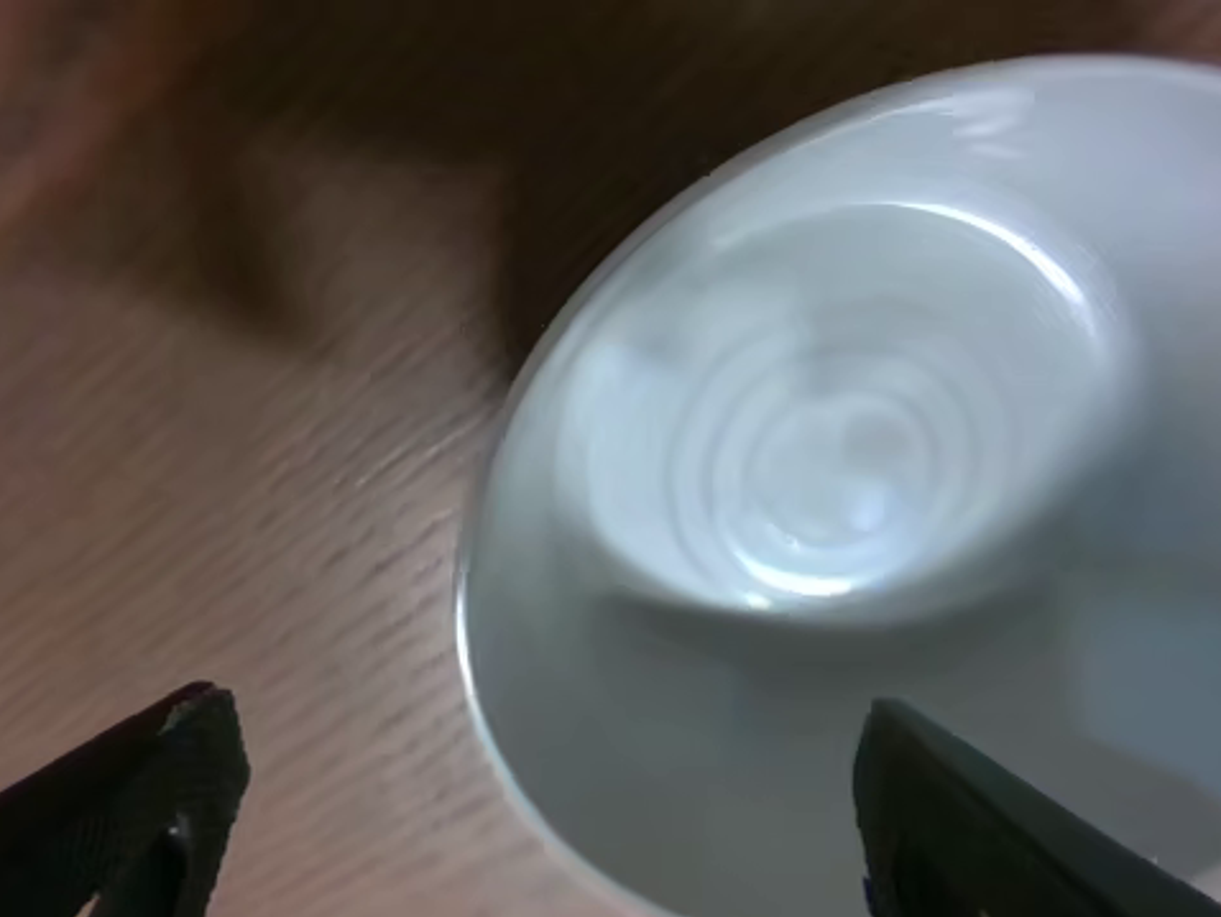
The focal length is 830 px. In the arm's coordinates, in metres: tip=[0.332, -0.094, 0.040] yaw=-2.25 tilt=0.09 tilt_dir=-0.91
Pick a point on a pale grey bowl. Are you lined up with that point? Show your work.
Pale grey bowl: pixel (849, 486)
Spot straight below the gripper: (533, 656)
Gap right in the image ≈ 0.053 m
Gap up in the image ≈ 0.014 m
Image right, in the arm's axes = (cos(yaw), sin(yaw)) = (cos(-2.25), sin(-2.25)) = (-0.628, -0.778)
Image up, in the arm's axes = (-sin(yaw), cos(yaw)) = (0.778, -0.628)
Move = gap right × image right + gap up × image up = 0.053 × (-0.628, -0.778) + 0.014 × (0.778, -0.628) = (-0.022, -0.050) m
New position = tip + move = (0.332, -0.094) + (-0.022, -0.050) = (0.310, -0.144) m
Distance to move = √((-0.022)² + (-0.050)²) = 0.055 m
Lined up (within 0.02 m)? 0.055 ≥ 0.02, so no
